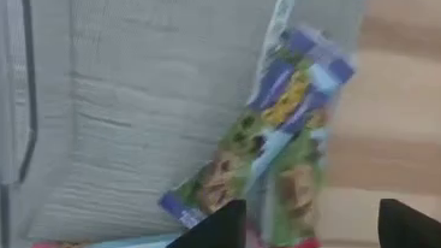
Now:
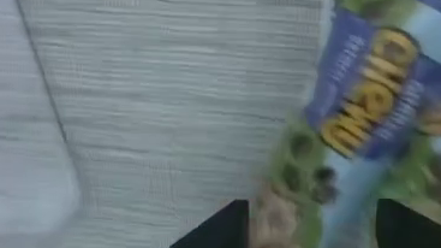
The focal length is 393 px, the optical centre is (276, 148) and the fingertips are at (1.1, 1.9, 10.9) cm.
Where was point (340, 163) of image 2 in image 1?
[267, 134]
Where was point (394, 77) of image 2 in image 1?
[298, 92]
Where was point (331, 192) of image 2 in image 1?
[259, 151]
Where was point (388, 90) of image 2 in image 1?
[297, 96]
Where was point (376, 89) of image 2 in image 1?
[292, 94]
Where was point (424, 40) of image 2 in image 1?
[313, 78]
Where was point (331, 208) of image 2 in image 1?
[257, 160]
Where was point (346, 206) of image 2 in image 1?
[268, 158]
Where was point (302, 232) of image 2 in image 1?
[238, 173]
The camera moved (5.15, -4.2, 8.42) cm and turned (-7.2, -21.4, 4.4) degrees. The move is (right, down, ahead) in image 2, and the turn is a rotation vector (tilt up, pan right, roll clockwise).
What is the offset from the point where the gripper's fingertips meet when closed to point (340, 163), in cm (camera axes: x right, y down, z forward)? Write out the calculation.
In image 1: (267, 134)
Lens distortion: small
Corrected for the turn = (267, 134) rotated by (7.2, 21.4, -4.4) degrees = (417, 76)
Shift in y = 76 - 163 = -87 px
Pixels from centre = 76 - 148 = -72 px
Depth = (focal length * move down - pixels from centre * move ahead) / shift = (393 * (-4.2) - (-72) * 8.42) / (-87) = (-1650.6 - (-606.24)) / (-87) = -1044.36 / (-87) = 12.0 cm
Right of the camera = (x - centre x) * depth / focal length = (340 - 276) * 12.0 / 393 = 2.0 cm
Down from the camera = (y - centre y) * depth / focal length = (163 - 148) * 12.0 / 393 = 0.5 cm
Offset = (right, down, depth) - fingertips = (2.0, 0.5, 12.0) - (1.1, 1.9, 10.9) = (0.9, -1.4, 1.1) cm
If I closed now, would that point be between the fingertips? maybe
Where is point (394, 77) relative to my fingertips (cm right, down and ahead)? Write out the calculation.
In image 1: (298, 92)
Lens distortion: small
Corrected for the turn = (298, 92) rotated by (7.2, 21.4, -4.4) degrees = (452, 24)
Shift in x = 452 - 394 = 58 px
Pixels from centre = 452 - 276 = 176 px
Depth = (focal length * move right - pixels from centre * move ahead) / shift = (393 * 5.15 - 176 * 8.42) / 58 = (2023.95 - 1481.92) / 58 = 542.03 / 58 = 9.3 cm
Right of the camera = (x - centre x) * depth / focal length = (394 - 276) * 9.3 / 393 = 2.8 cm
Down from the camera = (y - centre y) * depth / focal length = (77 - 148) * 9.3 / 393 = -1.7 cm
Offset = (right, down, depth) - fingertips = (2.8, -1.7, 9.3) - (1.1, 1.9, 10.9) = (1.7, -3.6, -1.6) cm
If I closed now, would that point be between the fingertips? no
